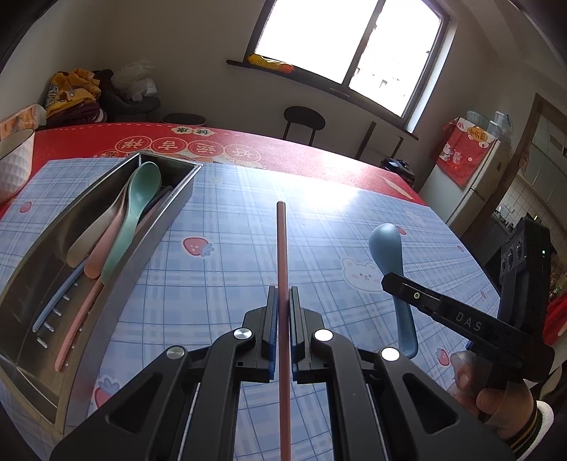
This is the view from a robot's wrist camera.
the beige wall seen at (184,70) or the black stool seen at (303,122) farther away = the black stool
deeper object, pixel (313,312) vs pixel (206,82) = pixel (206,82)
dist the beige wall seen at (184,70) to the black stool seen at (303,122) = 73.2 cm
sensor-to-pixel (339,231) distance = 29.7 cm
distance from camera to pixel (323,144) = 134.6 cm
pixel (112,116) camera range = 58.5 cm
